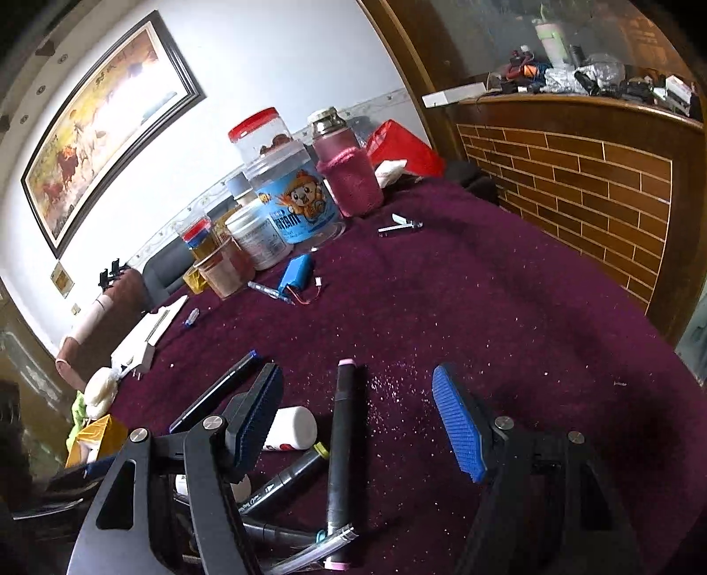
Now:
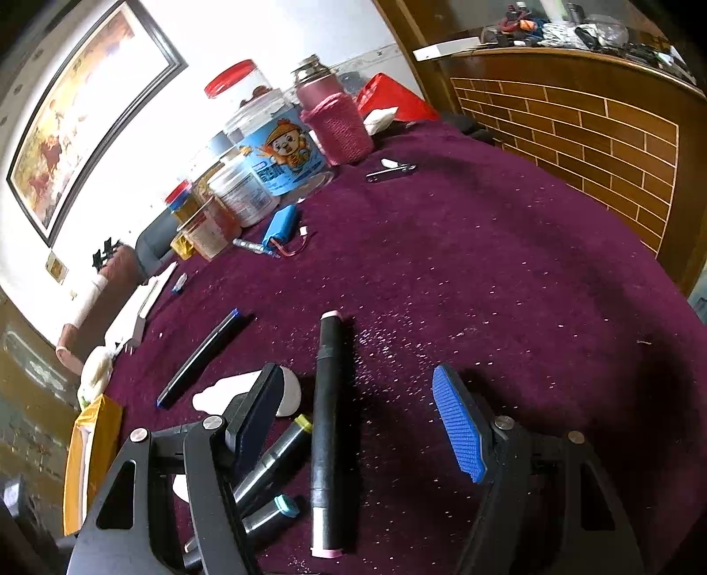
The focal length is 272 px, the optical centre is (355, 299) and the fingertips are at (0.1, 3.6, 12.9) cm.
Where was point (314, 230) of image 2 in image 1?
[328, 281]
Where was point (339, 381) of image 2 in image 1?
[352, 422]
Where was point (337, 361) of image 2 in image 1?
[351, 403]
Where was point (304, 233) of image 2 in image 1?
[319, 284]
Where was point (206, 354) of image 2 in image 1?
[221, 390]
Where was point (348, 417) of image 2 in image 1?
[360, 452]
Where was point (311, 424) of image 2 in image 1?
[327, 452]
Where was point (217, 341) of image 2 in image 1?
[233, 379]
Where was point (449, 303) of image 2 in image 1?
[449, 355]
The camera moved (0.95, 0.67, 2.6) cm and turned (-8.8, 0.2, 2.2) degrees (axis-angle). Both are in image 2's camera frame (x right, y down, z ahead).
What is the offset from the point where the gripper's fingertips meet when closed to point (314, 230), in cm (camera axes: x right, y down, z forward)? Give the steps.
Same point in image 1: (328, 281)
Lens distortion: small
Corrected for the turn = (328, 281) rotated by (8.8, -0.2, -2.2) degrees = (325, 239)
Shift in x = 325 - 314 = 11 px
Pixels from centre = 325 - 355 = -30 px
Depth = (focal length * move right - pixels from centre * move ahead) / shift = (272 * 0.95 - (-30) * 2.6) / 11 = (258.4 - (-78)) / 11 = 336.4 / 11 = 30.6 cm
Right of the camera ~ -4.7 cm
Down from the camera ~ -7.9 cm
From the fingertips = (right, down, depth) - fingertips = (-4.7, -7.9, 30.6) - (0.1, 3.6, 12.9) = (-4.8, -11.5, 17.7) cm
Would the fingertips close on that exact spot? no
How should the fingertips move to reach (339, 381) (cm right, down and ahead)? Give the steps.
Same point in image 1: (352, 422)
Lens distortion: too large to triangulate
Depth ~ 14.9 cm
Right of the camera ~ -0.9 cm
Down from the camera ~ 4.7 cm
From the fingertips = (right, down, depth) - fingertips = (-0.9, 4.7, 14.9) - (0.1, 3.6, 12.9) = (-1.0, 1.1, 2.0) cm
Would the fingertips close on that exact spot? no
